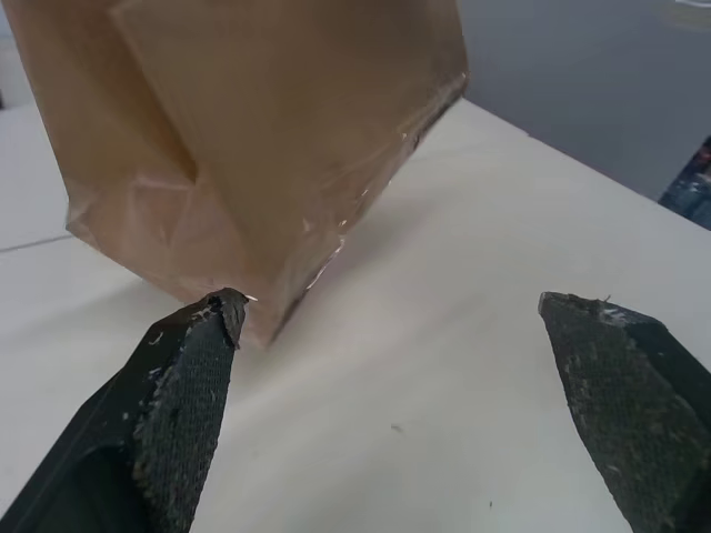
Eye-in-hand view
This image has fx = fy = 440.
<question>Guess how far point (x=654, y=440) is from the lens. Use centimeters. Roughly is fine. Say it as you would aloud.</question>
<answer>seven centimetres</answer>
<question>Camera-to-point (x=341, y=354) range (centimeters)? Roughly is fine. Say it as you would aloud.</question>
<answer>twenty-six centimetres</answer>
<question>Identify the one closer to the camera: point (x=164, y=510) or point (x=156, y=237).</question>
<answer>point (x=164, y=510)</answer>
<question>For this image, is point (x=631, y=374) less than 15 centimetres away from the camera?</question>
<answer>yes</answer>
